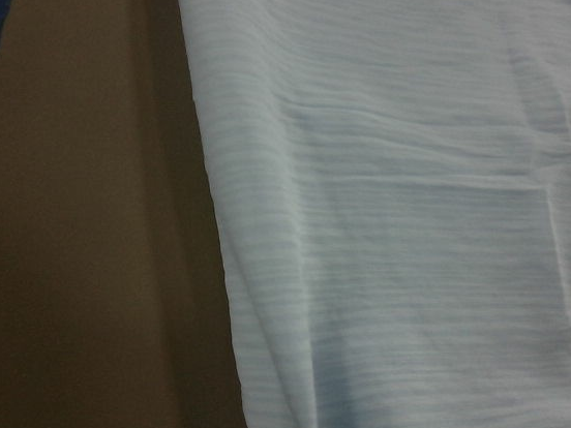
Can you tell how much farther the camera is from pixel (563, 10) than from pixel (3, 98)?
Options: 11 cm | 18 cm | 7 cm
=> 7 cm
